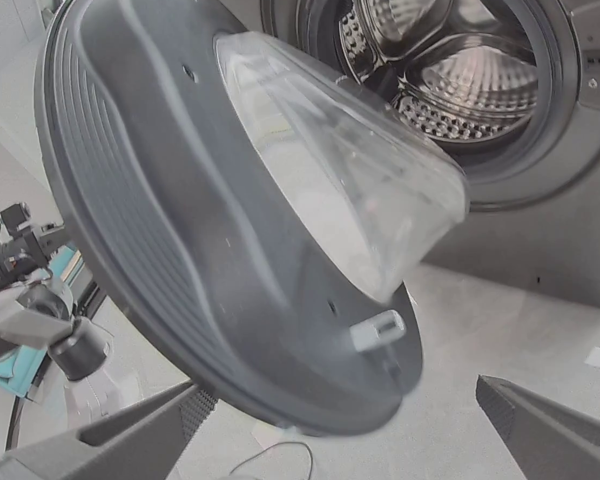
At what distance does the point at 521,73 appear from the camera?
0.376 metres

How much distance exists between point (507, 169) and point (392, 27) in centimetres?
42.8

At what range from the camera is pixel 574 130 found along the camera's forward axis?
0.612 ft

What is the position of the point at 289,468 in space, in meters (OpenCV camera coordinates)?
(-0.038, 0.517, 0.537)

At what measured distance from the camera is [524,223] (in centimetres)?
32.6

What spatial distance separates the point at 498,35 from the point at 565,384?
0.625m

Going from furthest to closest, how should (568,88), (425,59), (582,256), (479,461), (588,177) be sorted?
(425,59)
(479,461)
(582,256)
(588,177)
(568,88)

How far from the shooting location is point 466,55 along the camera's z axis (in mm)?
433

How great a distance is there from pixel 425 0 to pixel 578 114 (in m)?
0.395

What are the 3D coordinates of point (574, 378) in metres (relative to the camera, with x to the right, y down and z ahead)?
(0.450, 0.239, 0.308)

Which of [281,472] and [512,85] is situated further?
[281,472]

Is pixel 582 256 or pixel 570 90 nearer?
pixel 570 90

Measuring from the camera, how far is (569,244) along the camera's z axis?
11.37 inches

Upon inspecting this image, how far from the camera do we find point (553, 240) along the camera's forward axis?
0.307 m

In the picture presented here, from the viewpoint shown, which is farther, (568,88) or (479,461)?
(479,461)

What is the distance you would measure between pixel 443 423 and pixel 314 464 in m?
0.290

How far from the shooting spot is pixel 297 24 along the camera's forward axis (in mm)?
308

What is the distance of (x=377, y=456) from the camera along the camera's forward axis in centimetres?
45.0

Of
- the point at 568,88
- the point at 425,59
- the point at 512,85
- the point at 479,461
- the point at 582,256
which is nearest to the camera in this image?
the point at 568,88

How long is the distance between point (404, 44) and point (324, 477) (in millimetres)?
935

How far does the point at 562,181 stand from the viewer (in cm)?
23.6

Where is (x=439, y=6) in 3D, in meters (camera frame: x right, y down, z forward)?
(0.240, -0.430, 0.379)

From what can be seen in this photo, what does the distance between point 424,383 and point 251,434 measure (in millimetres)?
473
